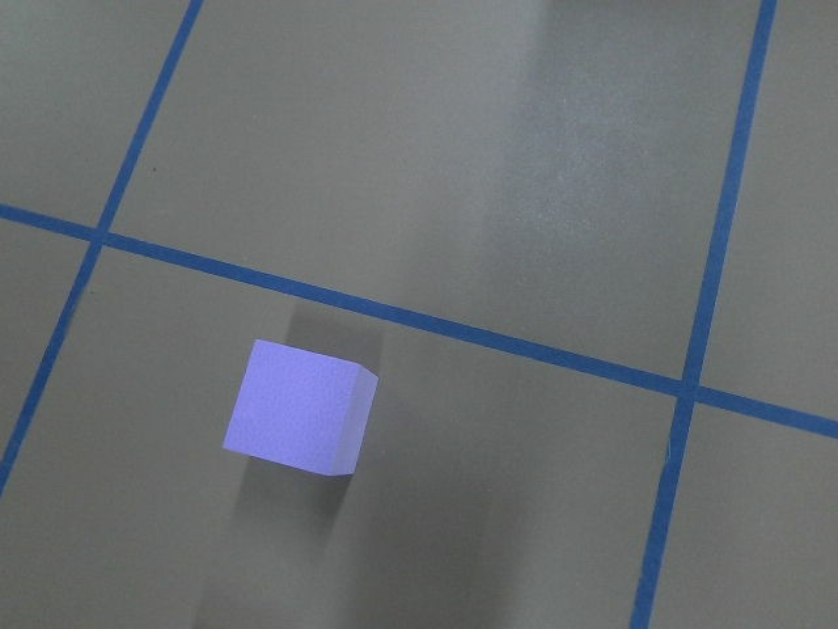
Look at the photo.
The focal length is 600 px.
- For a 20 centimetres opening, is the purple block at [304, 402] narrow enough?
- yep
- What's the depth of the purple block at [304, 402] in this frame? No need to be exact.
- 13 inches, roughly.
